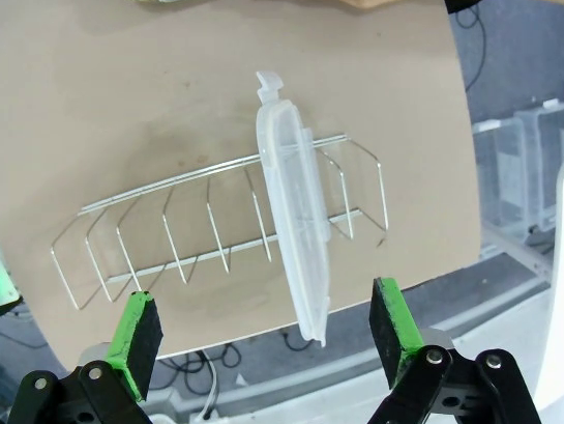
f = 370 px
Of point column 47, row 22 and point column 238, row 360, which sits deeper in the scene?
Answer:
It would be point column 238, row 360.
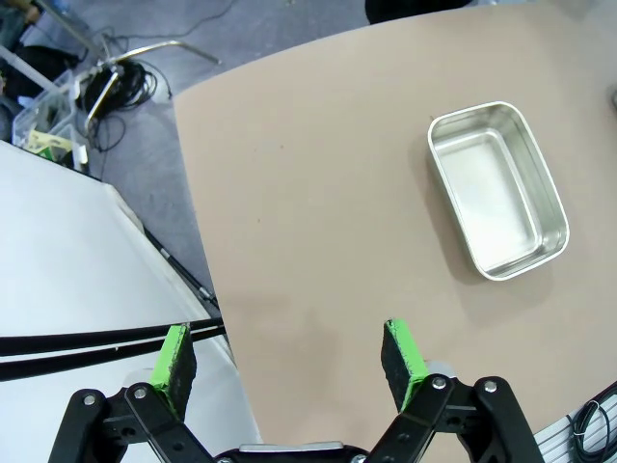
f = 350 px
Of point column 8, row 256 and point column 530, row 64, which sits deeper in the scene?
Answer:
It would be point column 8, row 256.
